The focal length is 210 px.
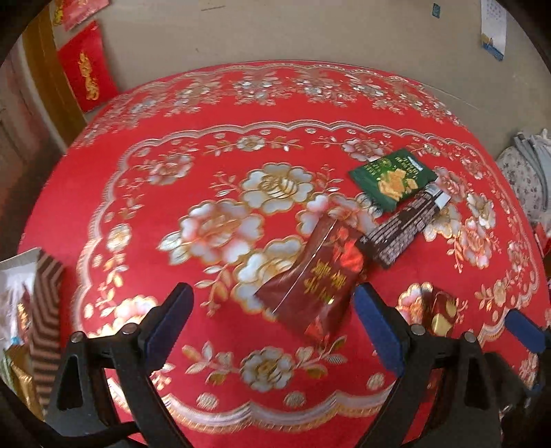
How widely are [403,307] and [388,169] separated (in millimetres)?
122

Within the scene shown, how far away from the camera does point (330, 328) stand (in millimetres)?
110

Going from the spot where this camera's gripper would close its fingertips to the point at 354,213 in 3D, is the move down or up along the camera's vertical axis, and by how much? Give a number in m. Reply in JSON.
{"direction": "up", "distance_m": 0.046}

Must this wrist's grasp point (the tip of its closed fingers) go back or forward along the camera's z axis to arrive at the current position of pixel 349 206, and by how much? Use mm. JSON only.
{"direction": "forward", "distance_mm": 31}

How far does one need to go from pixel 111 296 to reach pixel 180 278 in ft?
0.213

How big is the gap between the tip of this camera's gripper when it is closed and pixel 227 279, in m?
0.029

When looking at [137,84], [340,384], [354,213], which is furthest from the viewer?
[137,84]

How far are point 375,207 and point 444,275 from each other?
0.280 ft

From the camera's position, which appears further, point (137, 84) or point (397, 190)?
point (137, 84)

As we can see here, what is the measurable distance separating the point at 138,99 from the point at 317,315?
47.0 centimetres

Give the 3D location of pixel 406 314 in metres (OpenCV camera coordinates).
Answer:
(0.092, 0.060, 0.116)

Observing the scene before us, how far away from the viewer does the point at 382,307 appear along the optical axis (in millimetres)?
82

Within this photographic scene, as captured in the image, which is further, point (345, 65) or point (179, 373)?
point (345, 65)

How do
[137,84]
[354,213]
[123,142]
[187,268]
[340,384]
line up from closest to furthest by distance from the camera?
[340,384], [187,268], [354,213], [123,142], [137,84]

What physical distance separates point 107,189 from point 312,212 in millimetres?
214

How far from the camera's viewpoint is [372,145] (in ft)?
0.672

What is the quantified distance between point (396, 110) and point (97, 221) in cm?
42.8

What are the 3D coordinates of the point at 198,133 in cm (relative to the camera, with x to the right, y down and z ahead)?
(-8.5, -10.8, 21.5)

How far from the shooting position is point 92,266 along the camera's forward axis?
0.132 m

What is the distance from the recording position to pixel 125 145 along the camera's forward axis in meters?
0.217

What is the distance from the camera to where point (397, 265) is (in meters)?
0.135

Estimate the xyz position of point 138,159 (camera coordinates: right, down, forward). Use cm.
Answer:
(-15.4, -7.8, 19.9)

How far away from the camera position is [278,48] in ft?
1.172

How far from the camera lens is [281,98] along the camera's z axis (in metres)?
0.259

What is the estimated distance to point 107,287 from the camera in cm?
12.4

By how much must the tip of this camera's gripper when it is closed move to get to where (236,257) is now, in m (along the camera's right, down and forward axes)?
(-0.024, -0.015, 0.009)

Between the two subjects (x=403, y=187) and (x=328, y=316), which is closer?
(x=328, y=316)
